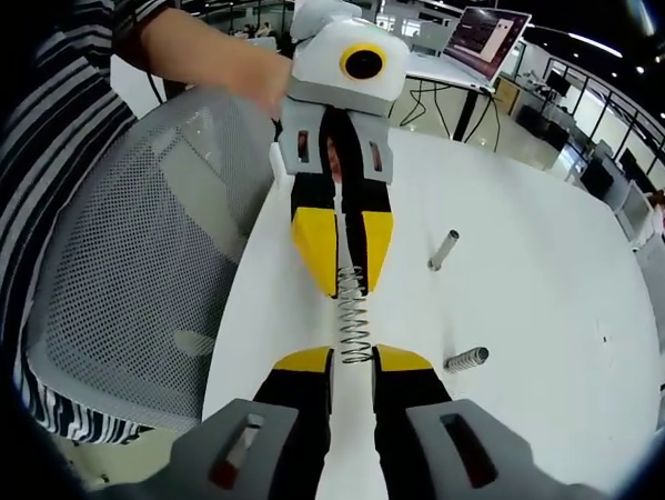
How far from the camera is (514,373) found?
0.172m

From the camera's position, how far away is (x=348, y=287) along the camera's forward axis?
0.129 m

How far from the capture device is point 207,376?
192mm

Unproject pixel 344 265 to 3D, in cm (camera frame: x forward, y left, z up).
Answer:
(25.4, -1.3, -1.6)

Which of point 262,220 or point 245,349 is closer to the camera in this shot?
point 245,349

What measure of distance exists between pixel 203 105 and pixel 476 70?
1.966 feet

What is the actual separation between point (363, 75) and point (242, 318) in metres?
0.226

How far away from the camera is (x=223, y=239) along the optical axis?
27.4cm

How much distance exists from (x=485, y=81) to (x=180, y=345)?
0.712m

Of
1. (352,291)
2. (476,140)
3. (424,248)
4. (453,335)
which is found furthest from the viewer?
(476,140)

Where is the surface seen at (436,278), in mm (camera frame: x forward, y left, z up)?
(245, -117, -32)

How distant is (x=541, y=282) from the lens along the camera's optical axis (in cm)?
23.9

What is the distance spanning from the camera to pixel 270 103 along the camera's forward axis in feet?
0.574

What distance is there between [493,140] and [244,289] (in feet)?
11.395

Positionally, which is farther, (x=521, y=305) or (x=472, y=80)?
(x=472, y=80)

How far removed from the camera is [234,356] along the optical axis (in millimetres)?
190

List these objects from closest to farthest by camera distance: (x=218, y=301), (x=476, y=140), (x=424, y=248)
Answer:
(x=218, y=301) < (x=424, y=248) < (x=476, y=140)

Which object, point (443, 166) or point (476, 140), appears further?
point (476, 140)

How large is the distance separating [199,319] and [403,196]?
1.015 feet

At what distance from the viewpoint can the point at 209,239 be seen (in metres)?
0.255

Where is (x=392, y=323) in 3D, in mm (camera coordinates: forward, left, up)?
(214, -57, -72)

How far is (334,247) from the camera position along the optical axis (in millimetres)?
123

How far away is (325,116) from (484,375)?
0.273 m
